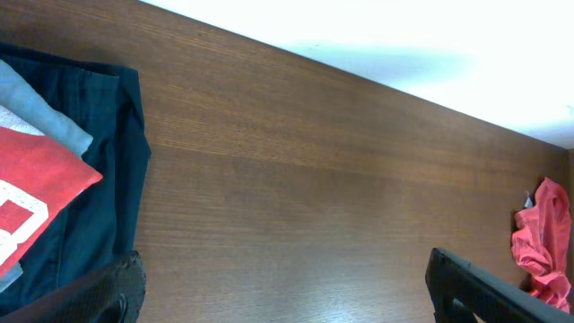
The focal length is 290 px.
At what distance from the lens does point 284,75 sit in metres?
0.382

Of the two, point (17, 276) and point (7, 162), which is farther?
point (17, 276)

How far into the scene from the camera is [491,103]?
528 millimetres

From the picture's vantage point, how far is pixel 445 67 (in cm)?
41.0

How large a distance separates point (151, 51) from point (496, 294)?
1.115 feet

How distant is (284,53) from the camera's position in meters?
0.385

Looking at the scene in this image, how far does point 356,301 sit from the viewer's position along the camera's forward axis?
417mm

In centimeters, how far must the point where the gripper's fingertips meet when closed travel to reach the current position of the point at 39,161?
17.6

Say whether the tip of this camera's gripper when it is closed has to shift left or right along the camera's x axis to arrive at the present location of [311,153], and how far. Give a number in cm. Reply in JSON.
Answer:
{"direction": "right", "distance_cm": 3.3}

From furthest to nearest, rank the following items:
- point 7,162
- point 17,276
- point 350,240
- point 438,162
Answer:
point 438,162 → point 350,240 → point 17,276 → point 7,162

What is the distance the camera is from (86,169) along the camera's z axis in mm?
198

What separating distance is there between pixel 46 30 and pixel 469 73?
509 millimetres

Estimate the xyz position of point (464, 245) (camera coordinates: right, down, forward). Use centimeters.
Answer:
(33.7, 15.9, 55.2)

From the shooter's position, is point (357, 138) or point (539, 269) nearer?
point (357, 138)

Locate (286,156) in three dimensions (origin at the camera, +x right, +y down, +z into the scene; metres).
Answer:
(-0.002, -0.007, 0.376)

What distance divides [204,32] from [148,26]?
58 millimetres

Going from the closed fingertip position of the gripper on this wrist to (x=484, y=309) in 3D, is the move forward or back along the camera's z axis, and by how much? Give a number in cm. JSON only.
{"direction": "back", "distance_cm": 2.7}

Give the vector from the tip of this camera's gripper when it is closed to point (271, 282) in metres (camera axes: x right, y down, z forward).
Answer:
(-0.020, 0.113, 0.259)

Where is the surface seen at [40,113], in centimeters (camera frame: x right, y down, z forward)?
(-17.0, -3.4, 19.8)

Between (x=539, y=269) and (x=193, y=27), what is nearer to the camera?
(x=193, y=27)

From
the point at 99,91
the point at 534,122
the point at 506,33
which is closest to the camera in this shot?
the point at 99,91

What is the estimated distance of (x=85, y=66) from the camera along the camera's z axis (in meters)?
0.254

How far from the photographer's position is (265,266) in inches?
13.88

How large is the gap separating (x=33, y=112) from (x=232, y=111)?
0.186 m

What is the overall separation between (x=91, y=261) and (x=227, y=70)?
236 millimetres

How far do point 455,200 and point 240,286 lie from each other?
0.432 m

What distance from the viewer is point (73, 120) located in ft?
0.740
